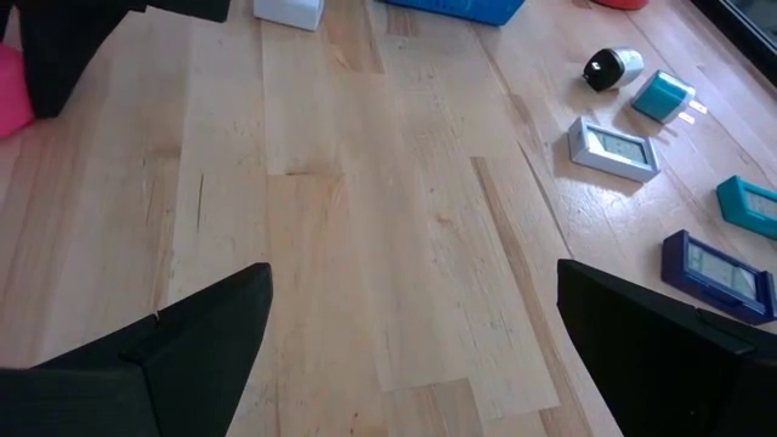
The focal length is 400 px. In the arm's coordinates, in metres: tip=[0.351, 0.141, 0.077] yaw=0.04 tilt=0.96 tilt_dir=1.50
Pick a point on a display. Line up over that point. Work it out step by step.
Display: pixel (716, 278)
Spot straight below the gripper: (378, 363)
Offset right in the image ≈ 0.213 m
Offset up in the image ≈ 0.058 m
Image right, in the arm's axes = (cos(yaw), sin(yaw)) = (cos(0.04), sin(0.04)) = (0.999, 0.040)
Image up, in the arm's axes = (-sin(yaw), cos(yaw)) = (-0.040, 0.999)
Move = offset right * image right + offset up * image up = 0.213 * (0.999, 0.040) + 0.058 * (-0.040, 0.999) = (0.210, 0.066) m
Goal = tip + move = (0.351, 0.141) + (0.210, 0.066) = (0.561, 0.207) m
Distance to move = sqrt(0.210^2 + 0.066^2) = 0.220 m
Lined up before moving (within 0.02 m)? 0.220 >= 0.02, so no
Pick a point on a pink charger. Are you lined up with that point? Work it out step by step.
Pink charger: pixel (22, 117)
Spot straight below the gripper: (378, 363)
Offset right in the image ≈ -0.193 m
Offset up in the image ≈ 0.110 m
Image right, in the arm's axes = (cos(yaw), sin(yaw)) = (cos(0.04), sin(0.04)) = (0.999, 0.040)
Image up, in the arm's axes = (-sin(yaw), cos(yaw)) = (-0.040, 0.999)
Move = offset right * image right + offset up * image up = -0.193 * (0.999, 0.040) + 0.110 * (-0.040, 0.999) = (-0.197, 0.102) m
Goal = tip + move = (0.351, 0.141) + (-0.197, 0.102) = (0.154, 0.243) m
Distance to move = sqrt((-0.197)^2 + 0.102^2) = 0.222 m
Lined up (within 0.02 m)? 0.222 >= 0.02, so no
